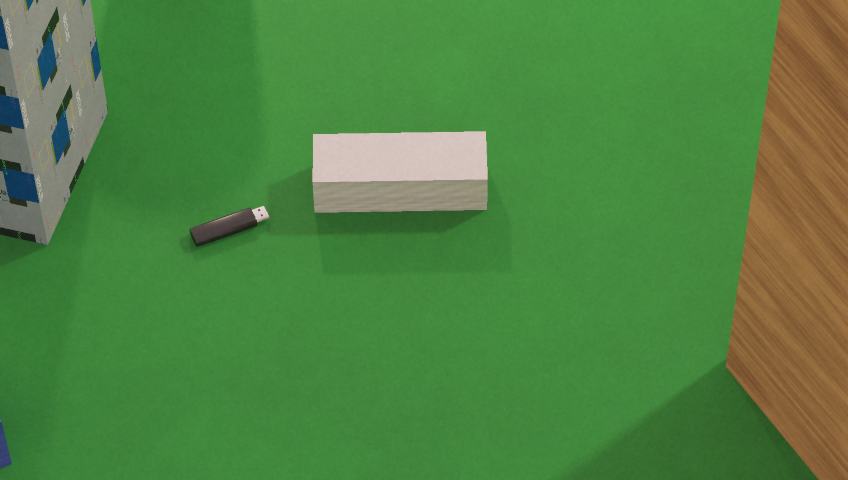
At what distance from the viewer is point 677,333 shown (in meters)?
1.276

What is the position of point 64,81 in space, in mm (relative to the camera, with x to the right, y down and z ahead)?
(-176, -78, 1282)

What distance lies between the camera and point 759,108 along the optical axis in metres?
1.363

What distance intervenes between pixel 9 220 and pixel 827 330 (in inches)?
16.39

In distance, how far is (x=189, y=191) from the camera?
52.44 inches

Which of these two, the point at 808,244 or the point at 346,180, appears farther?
the point at 346,180

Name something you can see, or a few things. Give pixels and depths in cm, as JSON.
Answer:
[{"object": "plug", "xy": [227, 225], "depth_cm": 131.1}]

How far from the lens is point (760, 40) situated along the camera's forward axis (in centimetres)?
139.2

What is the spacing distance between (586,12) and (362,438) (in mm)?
296

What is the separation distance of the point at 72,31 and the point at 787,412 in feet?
1.284

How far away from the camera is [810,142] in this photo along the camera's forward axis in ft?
3.567

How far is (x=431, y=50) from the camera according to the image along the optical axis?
54.68 inches

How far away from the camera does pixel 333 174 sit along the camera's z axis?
1.306m

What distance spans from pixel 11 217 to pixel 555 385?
0.930ft

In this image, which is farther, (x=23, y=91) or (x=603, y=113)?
(x=603, y=113)

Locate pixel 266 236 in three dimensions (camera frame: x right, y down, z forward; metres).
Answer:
(-0.079, -0.002, 1.314)

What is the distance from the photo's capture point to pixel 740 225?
1317 millimetres

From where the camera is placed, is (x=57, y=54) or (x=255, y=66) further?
(x=255, y=66)
